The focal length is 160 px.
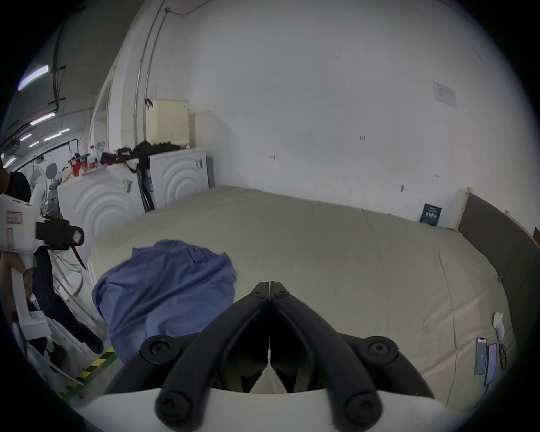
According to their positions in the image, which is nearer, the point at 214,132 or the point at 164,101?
the point at 164,101

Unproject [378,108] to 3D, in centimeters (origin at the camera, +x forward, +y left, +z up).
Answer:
(70.9, -69.9, 69.4)

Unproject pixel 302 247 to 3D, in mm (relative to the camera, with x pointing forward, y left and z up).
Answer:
(554, -116, -110)

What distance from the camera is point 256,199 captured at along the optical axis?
1000mm

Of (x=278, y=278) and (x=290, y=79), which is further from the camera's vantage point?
(x=290, y=79)

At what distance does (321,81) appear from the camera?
795 mm

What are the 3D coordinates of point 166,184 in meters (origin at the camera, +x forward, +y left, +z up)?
(0.984, 0.745, 0.228)

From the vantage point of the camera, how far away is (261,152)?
1190 mm

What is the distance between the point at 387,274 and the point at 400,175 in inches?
30.82

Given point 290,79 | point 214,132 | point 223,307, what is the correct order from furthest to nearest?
point 214,132 > point 290,79 > point 223,307

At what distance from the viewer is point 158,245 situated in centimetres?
48.5

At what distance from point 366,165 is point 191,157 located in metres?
1.29

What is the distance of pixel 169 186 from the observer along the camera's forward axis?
3.309 ft

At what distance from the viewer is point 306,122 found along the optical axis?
0.96m

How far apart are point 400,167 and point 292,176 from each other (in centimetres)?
78.0

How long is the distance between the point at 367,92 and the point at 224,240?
120.6 centimetres

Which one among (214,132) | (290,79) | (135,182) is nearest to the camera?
(135,182)

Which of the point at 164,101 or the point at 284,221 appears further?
the point at 164,101

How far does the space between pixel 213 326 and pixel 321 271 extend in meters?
0.44

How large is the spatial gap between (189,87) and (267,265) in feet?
6.31

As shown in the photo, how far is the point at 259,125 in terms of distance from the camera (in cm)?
111.1

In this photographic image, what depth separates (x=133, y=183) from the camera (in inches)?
29.49

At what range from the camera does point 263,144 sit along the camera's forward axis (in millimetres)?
1156
